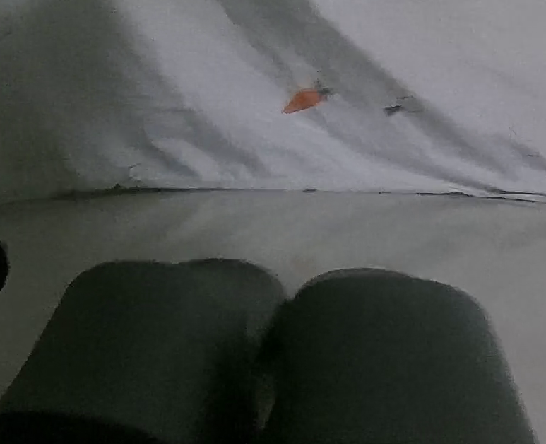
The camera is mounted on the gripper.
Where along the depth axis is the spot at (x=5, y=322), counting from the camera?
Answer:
36.1 cm
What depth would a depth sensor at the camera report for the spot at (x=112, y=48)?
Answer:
67.2 cm
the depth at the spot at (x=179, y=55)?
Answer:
67.3 cm
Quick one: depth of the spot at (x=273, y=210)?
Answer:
63.4 cm
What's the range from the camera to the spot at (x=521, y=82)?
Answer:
65.8 cm
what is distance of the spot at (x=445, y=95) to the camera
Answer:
67.1 cm
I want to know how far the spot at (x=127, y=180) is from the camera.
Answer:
71.7 cm
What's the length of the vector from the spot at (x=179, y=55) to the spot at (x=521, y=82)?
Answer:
45.4 cm
